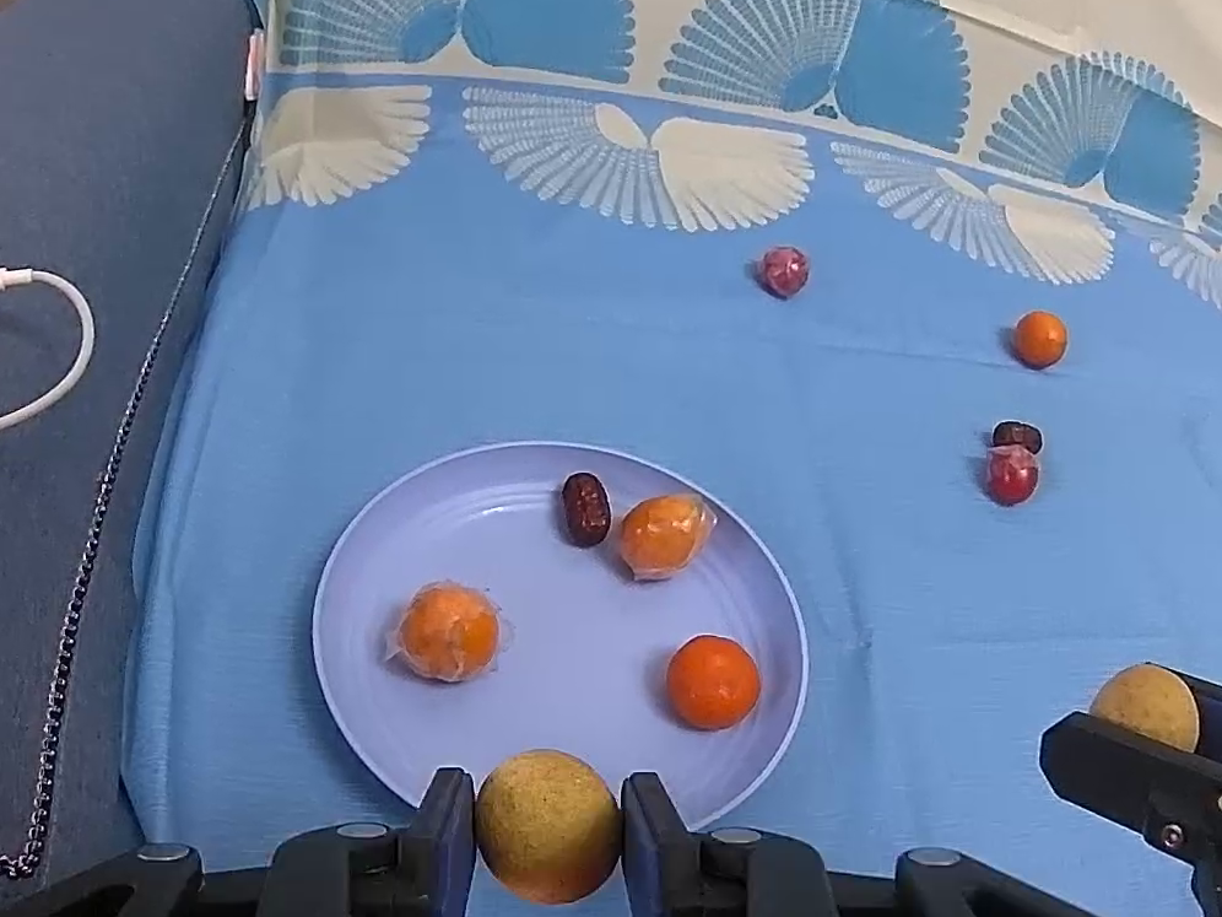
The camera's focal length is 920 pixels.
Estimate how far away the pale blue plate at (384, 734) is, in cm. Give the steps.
Real span ~ 19.7 cm
Edges: (313, 611), (807, 647)
Span in the image = sqrt((807 - 313)**2 + (647 - 611)**2) = 495 px
Depth = focal length * real span / span in the image = 920 * 19.7 / 495 = 36.6 cm
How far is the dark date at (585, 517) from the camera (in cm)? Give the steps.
Real span ~ 3.4 cm
Edges: (585, 472), (585, 548)
Span in the image = 548 - 472 = 76 px
Depth = focal length * real span / span in the image = 920 * 3.4 / 76 = 41.2 cm
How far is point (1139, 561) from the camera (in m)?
0.444
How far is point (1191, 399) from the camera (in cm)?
54.3
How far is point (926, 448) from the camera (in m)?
0.476
